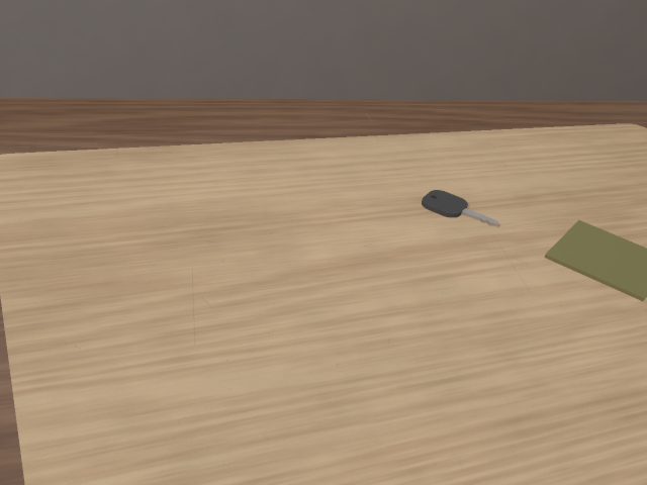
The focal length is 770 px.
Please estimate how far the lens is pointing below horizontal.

32°

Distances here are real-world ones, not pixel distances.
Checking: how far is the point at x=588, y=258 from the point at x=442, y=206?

9.9 centimeters

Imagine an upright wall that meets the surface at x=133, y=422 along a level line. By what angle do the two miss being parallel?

90°

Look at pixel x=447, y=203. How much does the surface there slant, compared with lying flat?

0°

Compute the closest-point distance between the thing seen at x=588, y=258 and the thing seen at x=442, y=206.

3.7 centimeters

